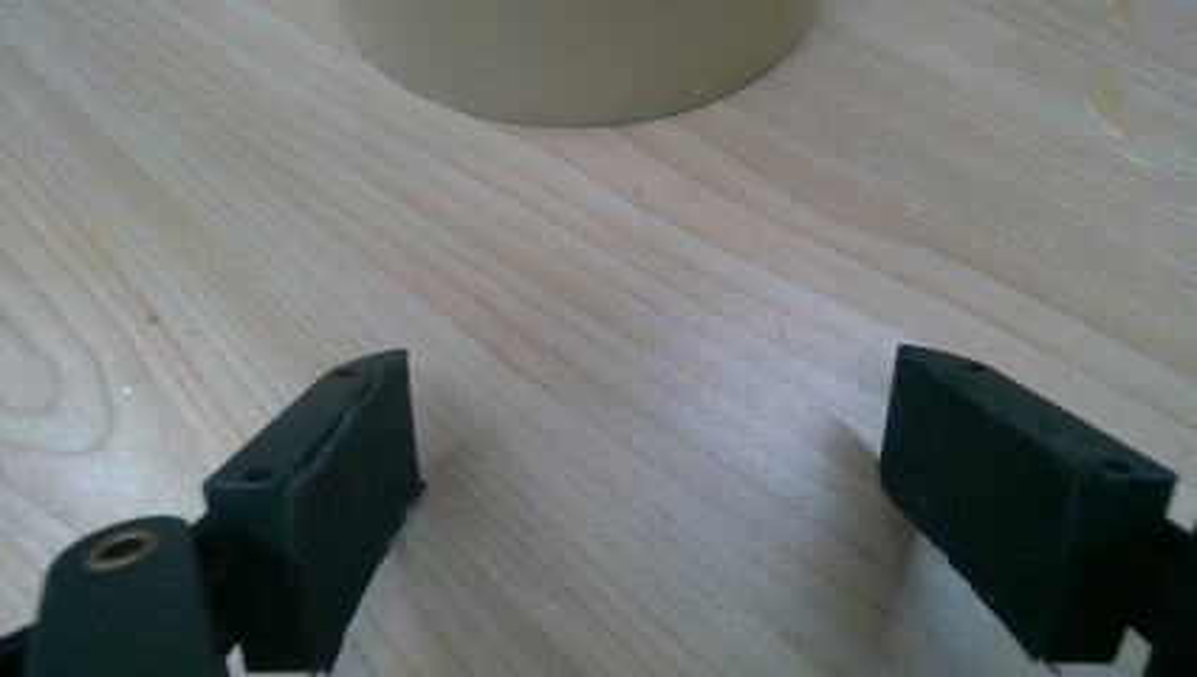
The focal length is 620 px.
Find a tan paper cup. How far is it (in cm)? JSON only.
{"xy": [534, 63], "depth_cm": 12.9}
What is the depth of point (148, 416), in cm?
10.7
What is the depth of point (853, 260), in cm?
12.3
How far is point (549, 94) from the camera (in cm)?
13.5
